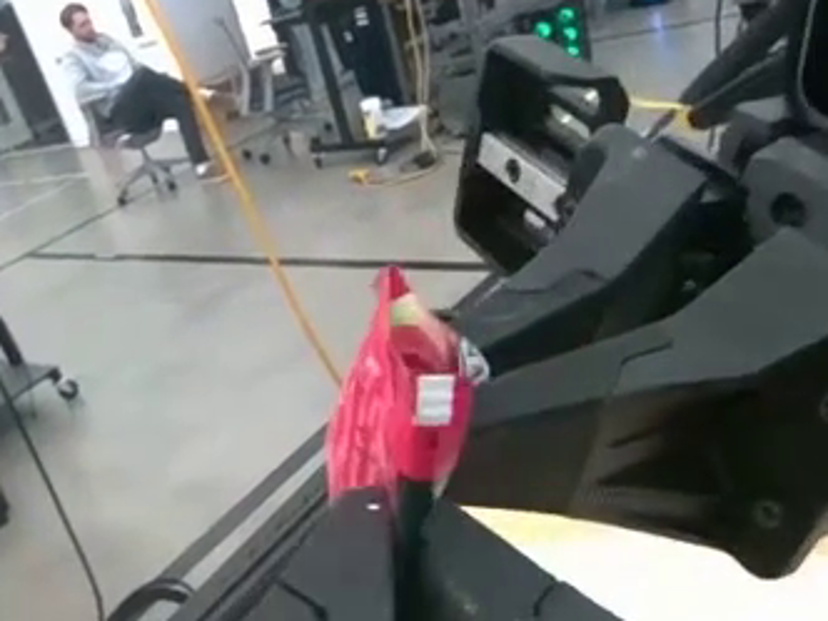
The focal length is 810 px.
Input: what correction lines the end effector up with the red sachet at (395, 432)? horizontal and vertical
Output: 0.2cm right; 1.1cm up
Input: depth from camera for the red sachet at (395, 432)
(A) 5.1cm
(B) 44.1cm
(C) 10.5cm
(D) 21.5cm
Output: C
